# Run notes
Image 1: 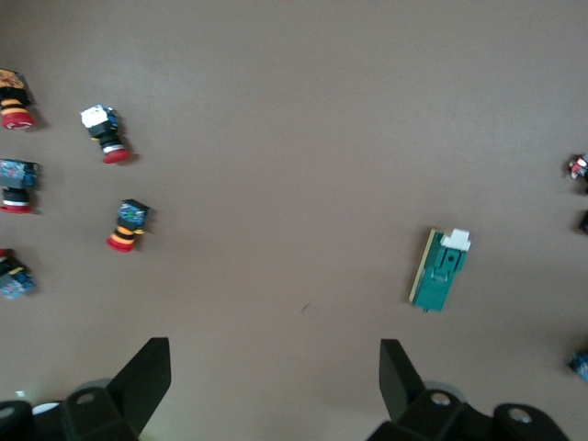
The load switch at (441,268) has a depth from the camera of 0.514 meters.
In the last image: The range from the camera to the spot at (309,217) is 0.549 meters.
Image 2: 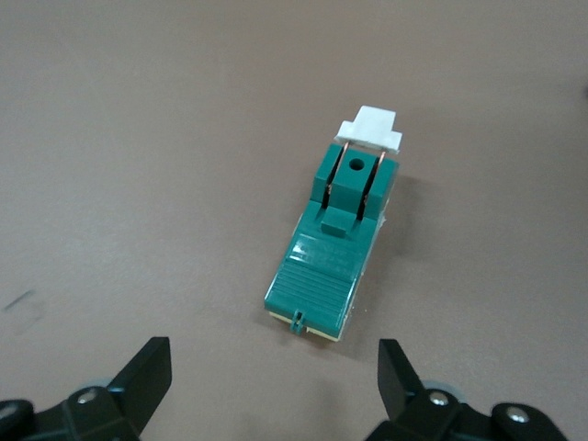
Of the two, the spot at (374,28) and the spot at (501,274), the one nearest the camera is the spot at (501,274).
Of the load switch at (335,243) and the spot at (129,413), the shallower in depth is the spot at (129,413).
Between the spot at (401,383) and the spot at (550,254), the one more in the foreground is the spot at (401,383).
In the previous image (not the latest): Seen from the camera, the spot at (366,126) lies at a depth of 0.521 meters.
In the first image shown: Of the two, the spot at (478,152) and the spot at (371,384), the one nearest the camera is the spot at (478,152).
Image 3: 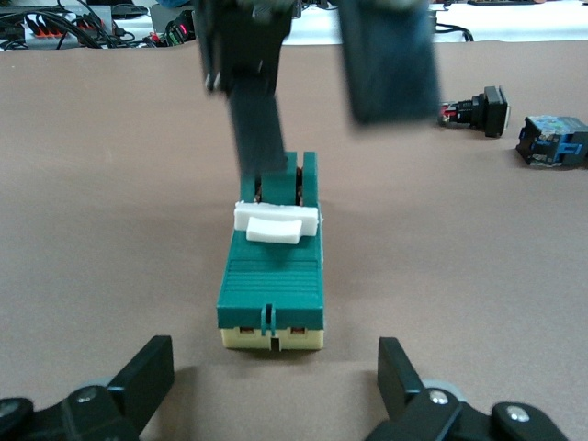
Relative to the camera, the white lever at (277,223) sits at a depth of 0.165 meters.
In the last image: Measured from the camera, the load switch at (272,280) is 0.152 meters away.
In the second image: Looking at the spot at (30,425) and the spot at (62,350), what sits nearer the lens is the spot at (30,425).
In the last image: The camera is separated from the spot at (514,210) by 0.242 meters.
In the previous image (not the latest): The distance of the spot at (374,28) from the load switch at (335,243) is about 0.255 meters.
